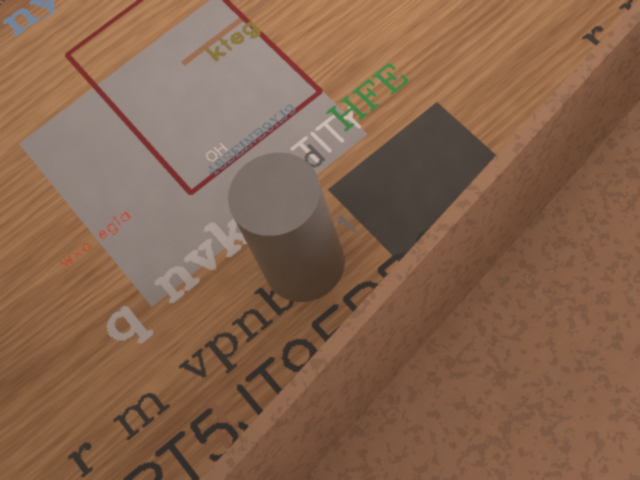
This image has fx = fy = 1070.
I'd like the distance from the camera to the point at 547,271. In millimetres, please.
451mm

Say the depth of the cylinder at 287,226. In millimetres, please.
410mm

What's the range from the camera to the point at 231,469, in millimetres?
362mm

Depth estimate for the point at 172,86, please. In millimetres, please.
530mm

